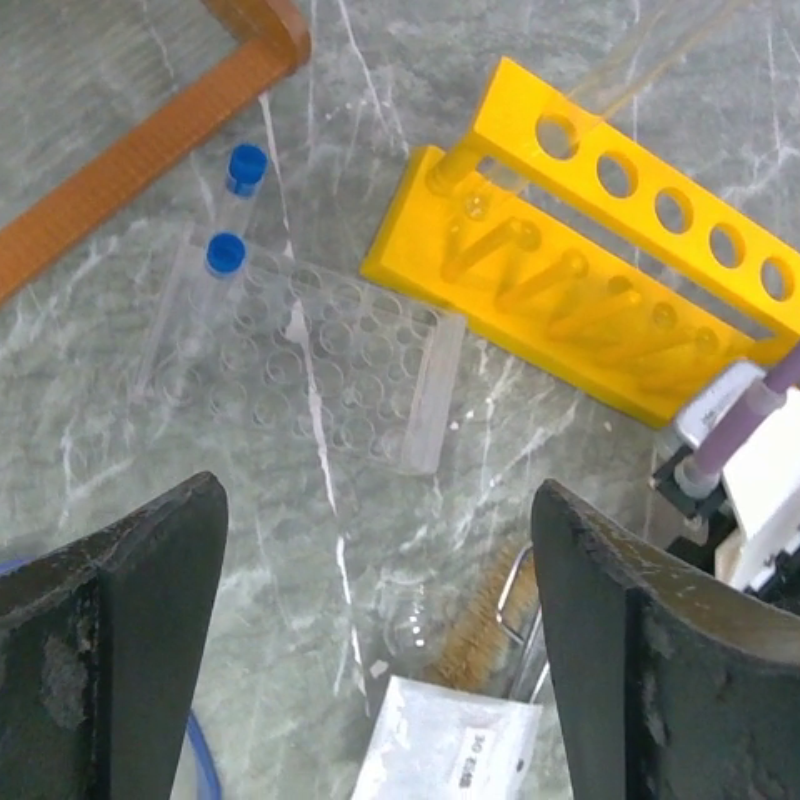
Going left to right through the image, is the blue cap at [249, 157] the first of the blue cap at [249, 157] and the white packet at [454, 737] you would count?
yes

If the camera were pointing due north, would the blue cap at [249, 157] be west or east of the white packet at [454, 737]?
west

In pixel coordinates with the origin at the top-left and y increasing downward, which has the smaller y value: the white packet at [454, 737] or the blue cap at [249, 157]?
the blue cap

